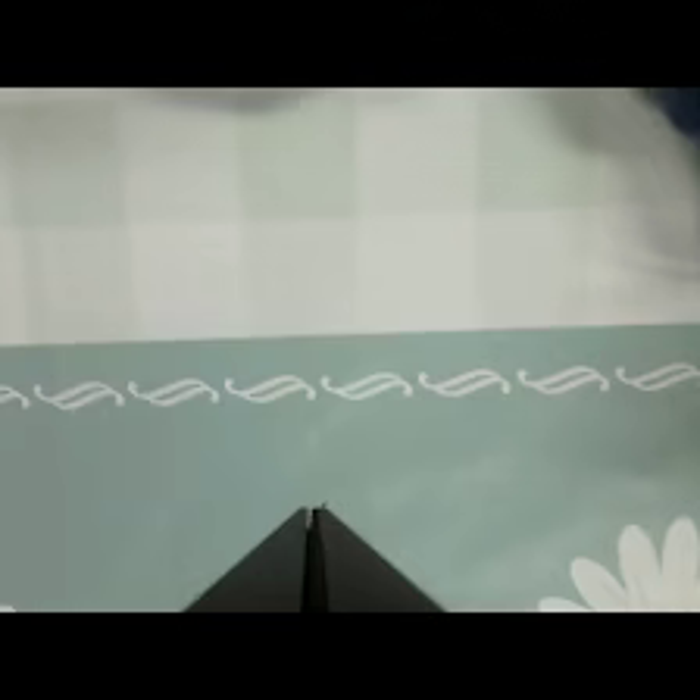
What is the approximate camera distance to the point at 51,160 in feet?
0.82

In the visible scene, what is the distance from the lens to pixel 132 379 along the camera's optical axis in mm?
273

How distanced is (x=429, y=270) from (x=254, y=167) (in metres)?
0.07

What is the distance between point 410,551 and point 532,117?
0.17 metres

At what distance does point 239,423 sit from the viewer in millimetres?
276

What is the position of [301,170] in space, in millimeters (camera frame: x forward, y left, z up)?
(252, 1, 77)

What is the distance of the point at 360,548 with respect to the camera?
0.16 m

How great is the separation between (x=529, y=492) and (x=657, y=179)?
124 millimetres

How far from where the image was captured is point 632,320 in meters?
0.27

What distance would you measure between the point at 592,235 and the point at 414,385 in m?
0.08

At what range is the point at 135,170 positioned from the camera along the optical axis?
251mm

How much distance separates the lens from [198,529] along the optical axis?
28.9 cm

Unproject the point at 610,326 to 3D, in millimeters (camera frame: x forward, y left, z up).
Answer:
(267, -114, 23)

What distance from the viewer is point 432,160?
25.1 centimetres

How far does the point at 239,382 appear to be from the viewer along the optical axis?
0.896 ft

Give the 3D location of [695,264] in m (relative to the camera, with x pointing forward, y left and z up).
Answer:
(0.261, -0.142, 0.045)

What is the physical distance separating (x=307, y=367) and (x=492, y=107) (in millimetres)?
111

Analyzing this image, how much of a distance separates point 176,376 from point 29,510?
8.2 centimetres
